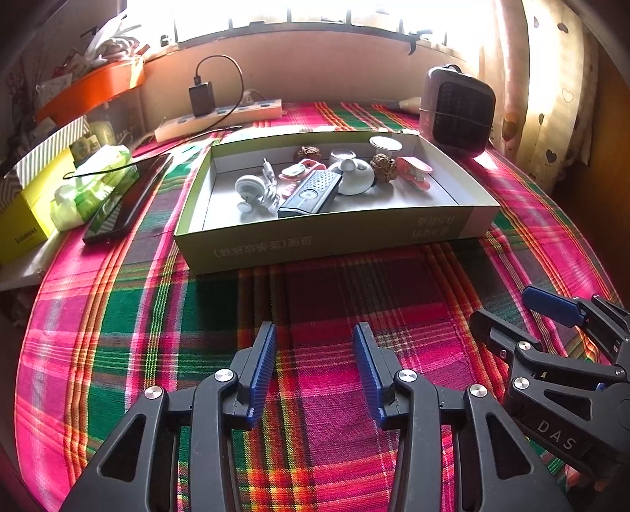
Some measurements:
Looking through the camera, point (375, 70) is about 17.2 in away.
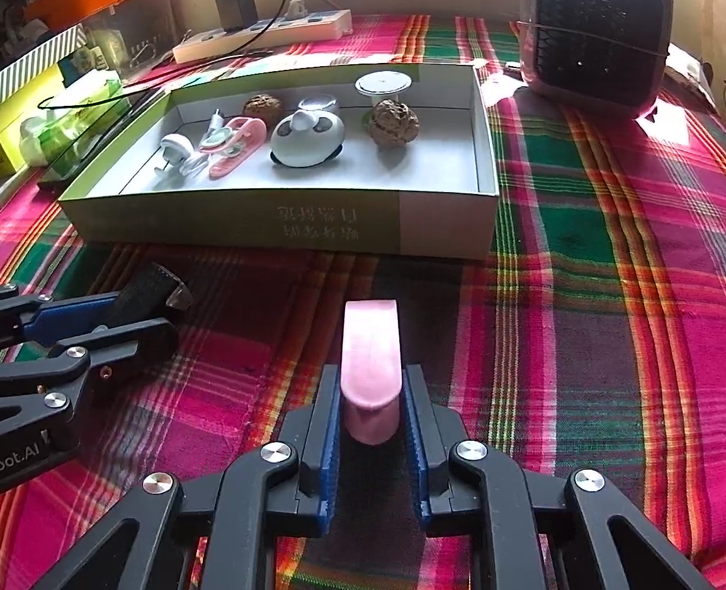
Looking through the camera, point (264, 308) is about 6.3 in away.
